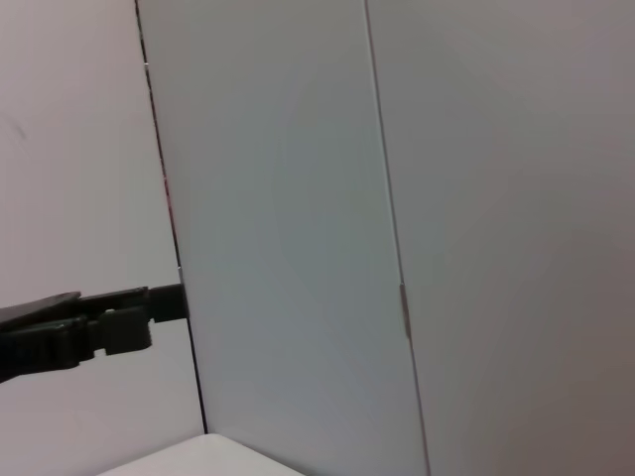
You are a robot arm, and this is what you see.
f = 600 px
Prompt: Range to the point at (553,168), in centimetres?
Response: That's 38.1 centimetres.

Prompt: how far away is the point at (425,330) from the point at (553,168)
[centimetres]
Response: About 17.0 centimetres apart.

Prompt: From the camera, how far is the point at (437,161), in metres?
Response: I'd estimate 0.449 metres.

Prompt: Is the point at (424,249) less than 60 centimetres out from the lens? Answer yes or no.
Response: yes

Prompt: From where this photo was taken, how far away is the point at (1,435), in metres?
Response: Estimated at 0.674 metres.

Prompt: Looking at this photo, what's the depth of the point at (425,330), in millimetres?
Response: About 484 millimetres from the camera.

